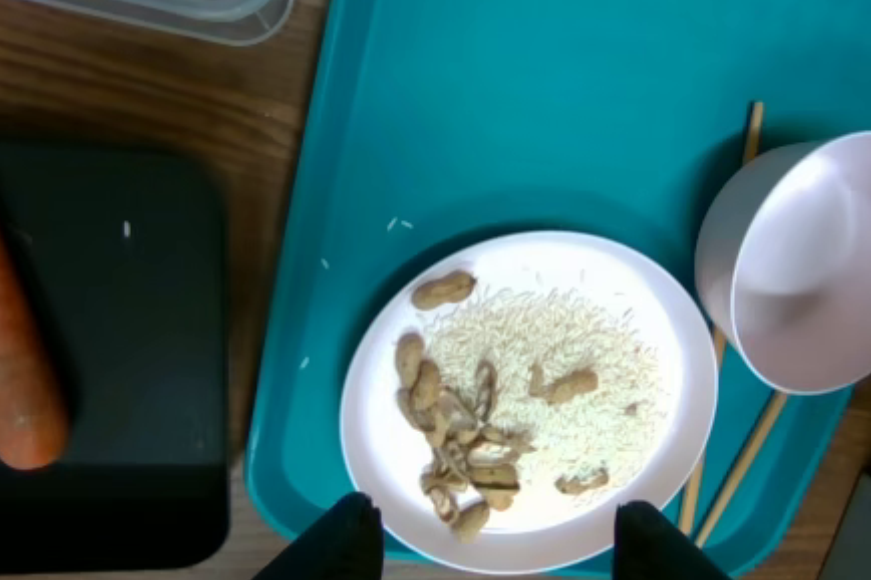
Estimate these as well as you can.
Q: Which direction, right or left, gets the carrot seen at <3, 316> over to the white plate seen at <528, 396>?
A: right
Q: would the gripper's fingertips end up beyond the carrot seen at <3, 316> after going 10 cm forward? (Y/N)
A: N
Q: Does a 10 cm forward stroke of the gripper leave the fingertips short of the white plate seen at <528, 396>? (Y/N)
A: Y
